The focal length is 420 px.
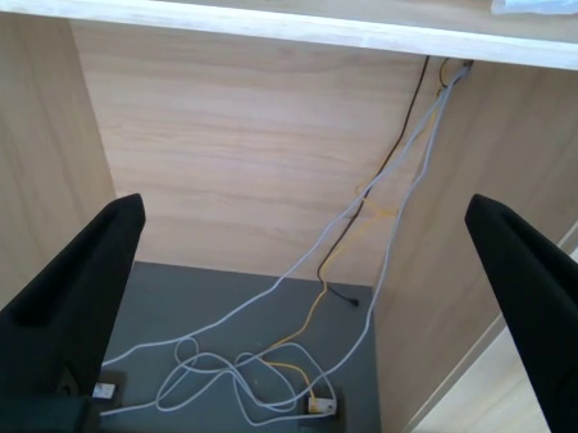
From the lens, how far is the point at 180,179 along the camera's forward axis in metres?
1.125

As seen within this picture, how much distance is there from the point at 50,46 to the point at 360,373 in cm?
106.6

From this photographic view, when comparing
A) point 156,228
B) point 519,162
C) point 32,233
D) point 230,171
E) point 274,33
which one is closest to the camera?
point 274,33

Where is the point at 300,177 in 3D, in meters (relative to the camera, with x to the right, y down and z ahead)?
(0.030, -0.095, 1.094)

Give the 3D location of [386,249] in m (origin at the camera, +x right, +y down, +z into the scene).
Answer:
(0.280, 0.097, 1.248)

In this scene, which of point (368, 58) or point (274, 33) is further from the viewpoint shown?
point (368, 58)

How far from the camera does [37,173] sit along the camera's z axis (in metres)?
0.805

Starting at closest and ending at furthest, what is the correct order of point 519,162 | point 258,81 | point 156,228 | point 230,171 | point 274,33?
1. point 274,33
2. point 519,162
3. point 258,81
4. point 230,171
5. point 156,228

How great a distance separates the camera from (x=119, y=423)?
1.076 meters

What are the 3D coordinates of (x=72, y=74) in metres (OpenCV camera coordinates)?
(-0.449, -0.293, 0.895)

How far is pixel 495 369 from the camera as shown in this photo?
0.672 metres

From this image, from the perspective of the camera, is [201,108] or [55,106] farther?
[201,108]

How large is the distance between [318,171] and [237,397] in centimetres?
62.8

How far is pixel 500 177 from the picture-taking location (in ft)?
2.169

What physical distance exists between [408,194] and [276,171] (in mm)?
334

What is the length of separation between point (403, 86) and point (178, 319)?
2.865 ft

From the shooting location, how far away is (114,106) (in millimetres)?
984

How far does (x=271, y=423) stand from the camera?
3.597 ft

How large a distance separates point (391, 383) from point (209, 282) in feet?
1.998

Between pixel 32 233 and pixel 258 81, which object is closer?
pixel 32 233

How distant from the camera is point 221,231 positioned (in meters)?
1.254

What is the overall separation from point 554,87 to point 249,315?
0.970 metres

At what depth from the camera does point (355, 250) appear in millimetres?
1271
